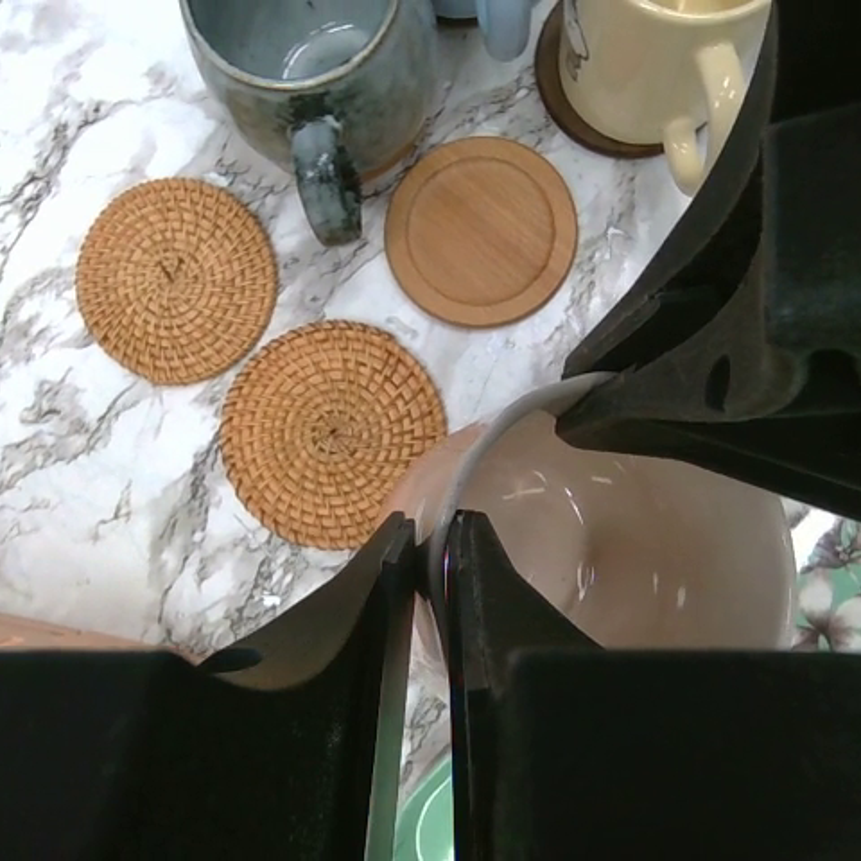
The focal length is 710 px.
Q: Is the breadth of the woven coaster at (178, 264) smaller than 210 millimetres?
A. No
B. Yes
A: B. Yes
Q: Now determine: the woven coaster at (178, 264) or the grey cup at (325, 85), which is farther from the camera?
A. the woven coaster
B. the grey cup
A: A. the woven coaster
